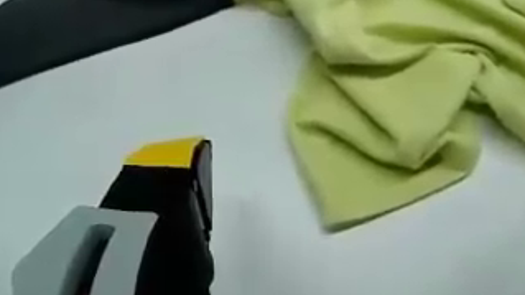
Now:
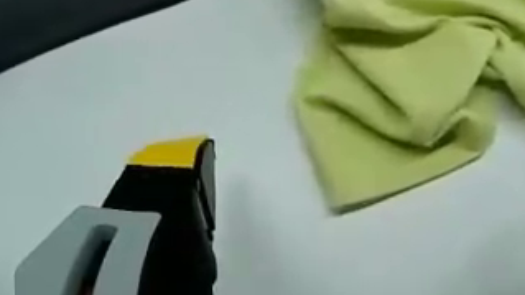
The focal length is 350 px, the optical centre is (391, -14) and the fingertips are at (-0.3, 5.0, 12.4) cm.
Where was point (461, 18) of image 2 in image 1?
[446, 45]
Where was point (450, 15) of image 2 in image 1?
[435, 42]
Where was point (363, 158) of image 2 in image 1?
[354, 180]
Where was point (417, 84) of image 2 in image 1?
[404, 110]
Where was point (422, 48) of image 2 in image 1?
[408, 76]
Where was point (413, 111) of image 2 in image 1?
[401, 135]
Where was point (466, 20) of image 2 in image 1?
[451, 46]
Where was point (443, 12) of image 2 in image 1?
[428, 39]
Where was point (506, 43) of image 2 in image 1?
[489, 68]
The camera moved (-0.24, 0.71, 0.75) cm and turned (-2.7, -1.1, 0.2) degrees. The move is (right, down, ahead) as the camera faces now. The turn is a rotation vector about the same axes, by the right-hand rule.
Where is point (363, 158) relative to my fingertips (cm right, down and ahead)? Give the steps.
Same point in image 1: (354, 180)
Lens distortion: too large to triangulate
Depth by eye ≈ 14.1 cm
Right of the camera ≈ -1.2 cm
Down from the camera ≈ 7.6 cm
From the fingertips = (right, down, depth) - fingertips = (-1.2, 7.6, 14.1) - (-0.3, 5.0, 12.4) = (-0.9, 2.6, 1.7) cm
Would the fingertips close on that exact spot? no
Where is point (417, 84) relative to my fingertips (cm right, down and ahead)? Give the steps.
Same point in image 1: (404, 110)
Lens distortion: small
With the camera's turn undone = (404, 110) rotated by (2.7, 1.1, -0.2) degrees = (411, 92)
Parallax in y = 92 - 84 = 8 px, too small to triangulate
Depth by eye ≈ 16.3 cm
Right of the camera = (x - centre x) × depth / focal length = (417 - 391) × 16.3 / 350 = 1.2 cm
Down from the camera = (y - centre y) × depth / focal length = (84 - (-14)) × 16.3 / 350 = 4.6 cm
From the fingertips = (right, down, depth) - fingertips = (1.2, 4.6, 16.3) - (-0.3, 5.0, 12.4) = (1.5, -0.4, 3.9) cm
Would the fingertips close on that exact spot? no
